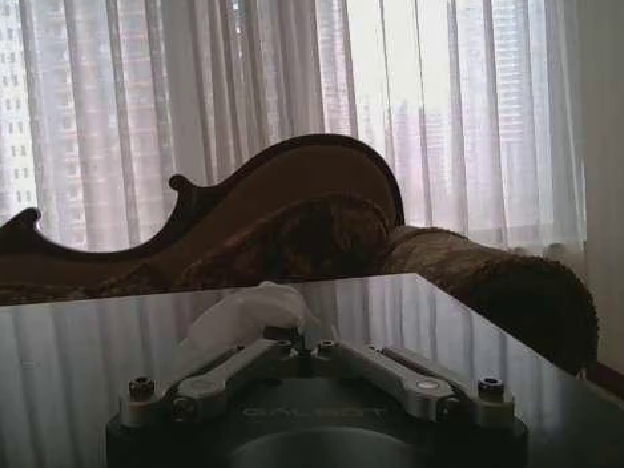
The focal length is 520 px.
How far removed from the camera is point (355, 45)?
2456 mm

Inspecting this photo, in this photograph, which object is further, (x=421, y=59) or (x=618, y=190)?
(x=421, y=59)

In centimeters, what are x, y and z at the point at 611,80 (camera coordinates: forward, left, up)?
(189.8, -106.2, 54.9)

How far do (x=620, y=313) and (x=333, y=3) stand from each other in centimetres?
177.8

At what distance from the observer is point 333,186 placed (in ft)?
5.960

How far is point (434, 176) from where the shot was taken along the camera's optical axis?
254.2 centimetres

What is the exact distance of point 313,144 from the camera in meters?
1.868

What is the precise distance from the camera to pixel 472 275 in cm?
107.3

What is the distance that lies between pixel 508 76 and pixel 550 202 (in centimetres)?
64.8

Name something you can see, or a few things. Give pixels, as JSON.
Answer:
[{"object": "shiny dark tabletop", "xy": [12, 383]}, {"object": "tissue", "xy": [238, 319]}]

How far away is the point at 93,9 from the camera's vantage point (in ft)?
7.469

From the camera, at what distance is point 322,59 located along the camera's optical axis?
2447mm

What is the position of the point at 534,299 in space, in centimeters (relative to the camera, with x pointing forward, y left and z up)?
(107.7, -44.3, -13.0)

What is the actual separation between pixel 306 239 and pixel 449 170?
3.899 ft

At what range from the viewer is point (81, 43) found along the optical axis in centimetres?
228.5

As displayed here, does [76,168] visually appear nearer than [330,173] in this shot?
No

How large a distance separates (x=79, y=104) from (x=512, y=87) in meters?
2.058

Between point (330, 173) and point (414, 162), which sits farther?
point (414, 162)
